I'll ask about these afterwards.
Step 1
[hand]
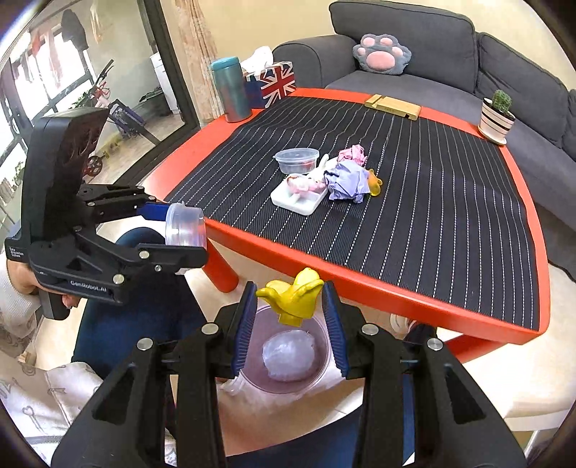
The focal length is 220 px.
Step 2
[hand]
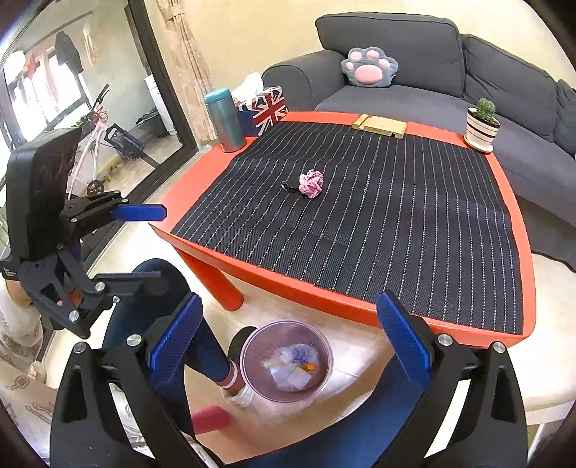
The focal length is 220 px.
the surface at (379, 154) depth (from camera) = 39.8 centimeters
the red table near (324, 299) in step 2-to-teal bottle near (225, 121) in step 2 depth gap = 21.3 centimeters
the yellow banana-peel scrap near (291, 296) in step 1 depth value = 11.8 centimeters
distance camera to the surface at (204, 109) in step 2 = 129.0 centimeters
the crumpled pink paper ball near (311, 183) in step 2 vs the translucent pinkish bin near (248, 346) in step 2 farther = the translucent pinkish bin
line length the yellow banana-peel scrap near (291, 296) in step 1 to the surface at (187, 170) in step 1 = 35.0 centimeters
